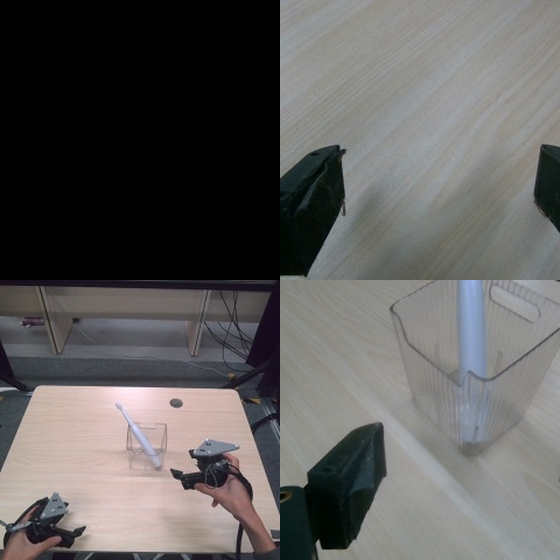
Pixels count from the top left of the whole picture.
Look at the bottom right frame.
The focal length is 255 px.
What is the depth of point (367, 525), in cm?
20.2
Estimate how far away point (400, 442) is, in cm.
24.6
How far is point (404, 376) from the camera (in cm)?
29.9
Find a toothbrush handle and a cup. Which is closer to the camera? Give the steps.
Toothbrush handle: at (471, 332), depth: about 20.6 cm
Cup: at (496, 390), depth: about 16.8 cm
Comparison: 16.8 < 20.6
Closer to the camera: cup
